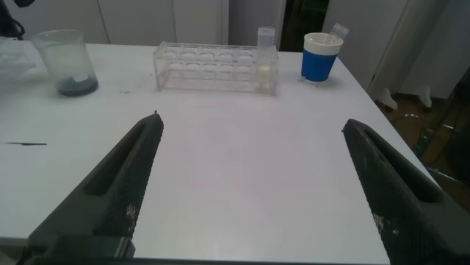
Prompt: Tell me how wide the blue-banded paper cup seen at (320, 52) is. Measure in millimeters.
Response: The blue-banded paper cup seen at (320, 52): about 63 millimeters.

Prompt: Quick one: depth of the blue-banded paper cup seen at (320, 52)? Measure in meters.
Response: Its depth is about 0.470 meters.

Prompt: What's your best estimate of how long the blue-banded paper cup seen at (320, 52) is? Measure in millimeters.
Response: 101 millimeters, roughly.

